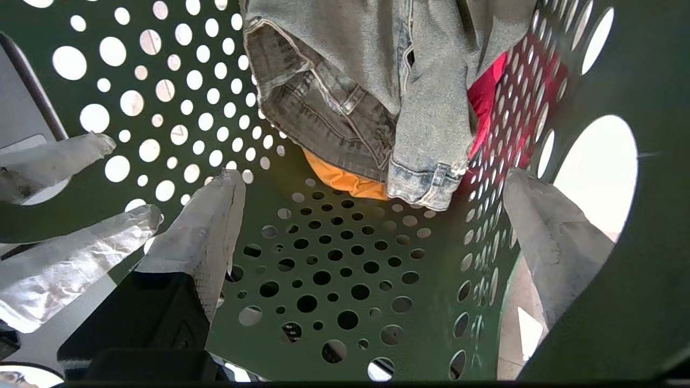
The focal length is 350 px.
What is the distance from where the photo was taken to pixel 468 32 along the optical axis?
0.239 m

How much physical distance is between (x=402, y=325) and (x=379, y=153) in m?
0.166

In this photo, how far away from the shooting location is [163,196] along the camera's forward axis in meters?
0.285

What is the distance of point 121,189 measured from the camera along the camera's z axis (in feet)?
0.836

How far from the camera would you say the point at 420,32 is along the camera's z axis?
24.8 cm

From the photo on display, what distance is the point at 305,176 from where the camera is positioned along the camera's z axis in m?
0.424

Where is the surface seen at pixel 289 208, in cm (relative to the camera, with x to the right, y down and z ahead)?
(-6.4, 1.3, 39.0)

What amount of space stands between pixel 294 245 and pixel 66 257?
21.8cm

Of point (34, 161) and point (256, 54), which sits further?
point (256, 54)

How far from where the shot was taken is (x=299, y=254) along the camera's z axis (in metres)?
0.345

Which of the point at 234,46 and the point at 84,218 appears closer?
the point at 84,218

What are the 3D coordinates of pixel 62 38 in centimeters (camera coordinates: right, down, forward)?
(-17.3, -9.6, 20.9)

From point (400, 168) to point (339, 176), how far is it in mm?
102

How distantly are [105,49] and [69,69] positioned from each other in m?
0.028

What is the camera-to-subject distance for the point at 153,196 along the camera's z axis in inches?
10.99

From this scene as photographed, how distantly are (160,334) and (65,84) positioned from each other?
0.224 metres

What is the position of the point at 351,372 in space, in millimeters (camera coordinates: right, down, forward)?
(4, 134, 265)

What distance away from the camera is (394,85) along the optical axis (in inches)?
11.66

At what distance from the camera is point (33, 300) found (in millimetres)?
150

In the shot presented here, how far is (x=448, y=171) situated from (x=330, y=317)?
16.1 cm
